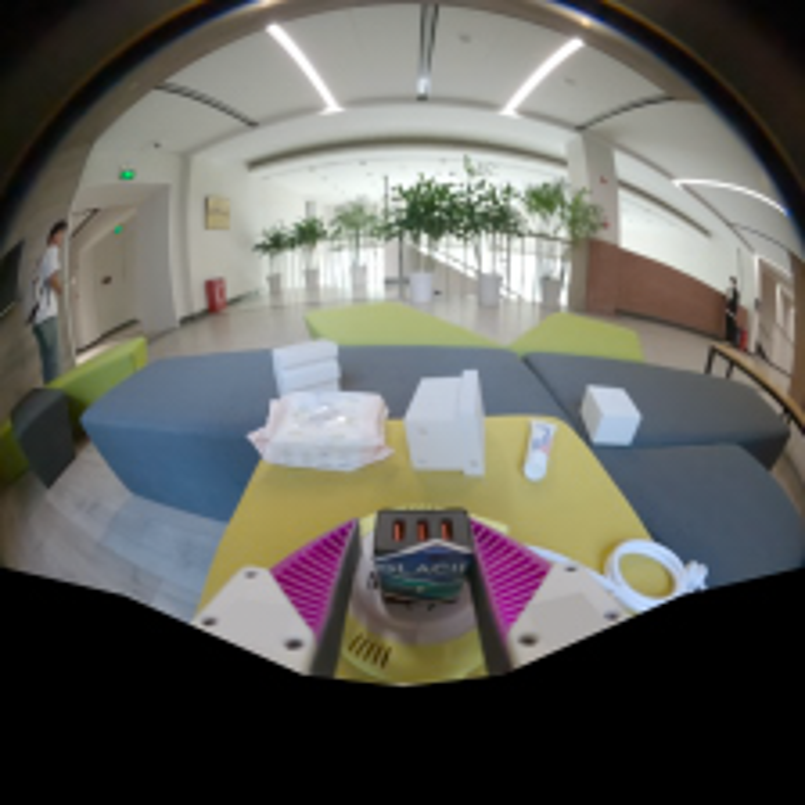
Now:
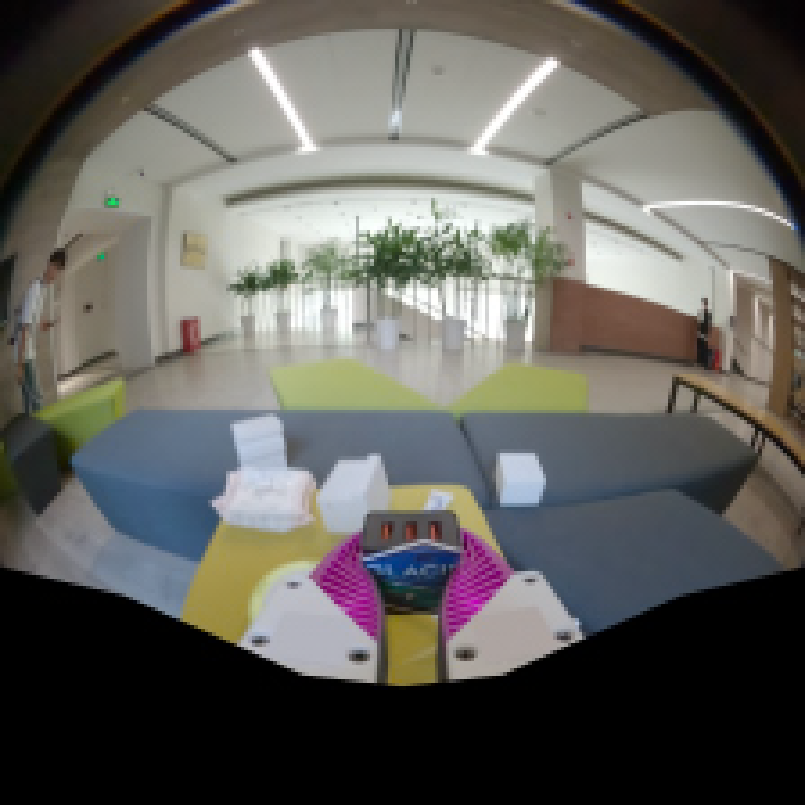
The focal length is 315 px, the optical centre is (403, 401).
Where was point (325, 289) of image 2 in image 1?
[354, 246]
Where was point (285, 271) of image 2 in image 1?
[313, 228]
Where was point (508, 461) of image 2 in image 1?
[599, 394]
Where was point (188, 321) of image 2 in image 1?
[213, 282]
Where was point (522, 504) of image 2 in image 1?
[615, 444]
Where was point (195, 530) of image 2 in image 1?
[223, 484]
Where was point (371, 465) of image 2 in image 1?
[470, 382]
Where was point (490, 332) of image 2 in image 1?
[525, 291]
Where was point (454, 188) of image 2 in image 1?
[485, 148]
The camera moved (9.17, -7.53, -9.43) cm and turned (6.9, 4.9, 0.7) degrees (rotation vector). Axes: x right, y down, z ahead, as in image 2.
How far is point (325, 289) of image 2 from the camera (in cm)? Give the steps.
In image 1: (354, 246)
Lens distortion: too large to triangulate
Depth by eye ≈ 565.2 cm
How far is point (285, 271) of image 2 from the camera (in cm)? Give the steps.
In image 1: (313, 228)
Lens distortion: too large to triangulate
Depth by eye ≈ 549.3 cm
